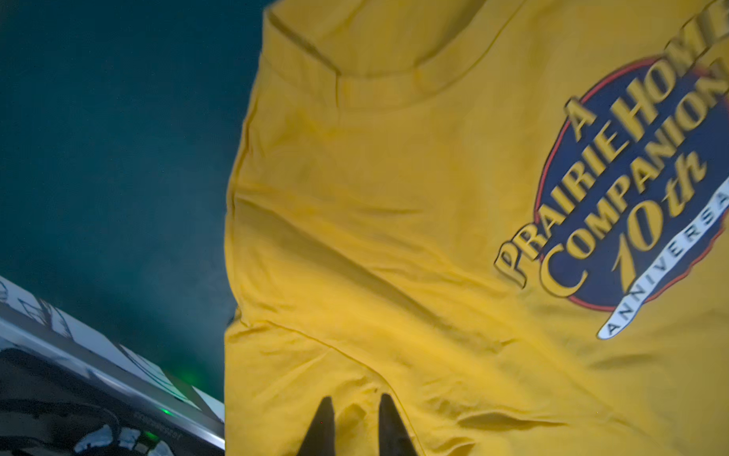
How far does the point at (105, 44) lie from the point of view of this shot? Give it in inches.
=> 5.3 in
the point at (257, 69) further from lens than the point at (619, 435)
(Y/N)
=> N
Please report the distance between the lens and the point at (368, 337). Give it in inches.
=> 7.1 in
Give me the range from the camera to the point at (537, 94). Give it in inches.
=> 6.6 in
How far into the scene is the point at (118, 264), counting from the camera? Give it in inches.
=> 6.0 in
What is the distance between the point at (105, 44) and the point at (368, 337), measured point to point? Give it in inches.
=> 8.3 in
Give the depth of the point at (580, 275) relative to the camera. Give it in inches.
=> 7.9 in
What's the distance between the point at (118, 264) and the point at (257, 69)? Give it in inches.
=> 5.2 in
